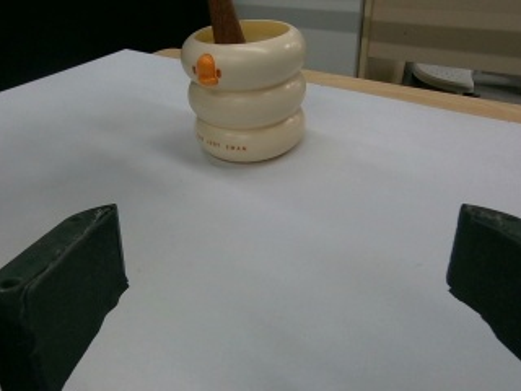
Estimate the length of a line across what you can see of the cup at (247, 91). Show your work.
True span: about 9.5 cm
Endpoints: (189, 91), (305, 91)
Apparent span = 305 - 189 = 116 px
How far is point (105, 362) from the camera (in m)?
0.177
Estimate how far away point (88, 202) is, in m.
0.285
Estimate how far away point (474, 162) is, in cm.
28.8
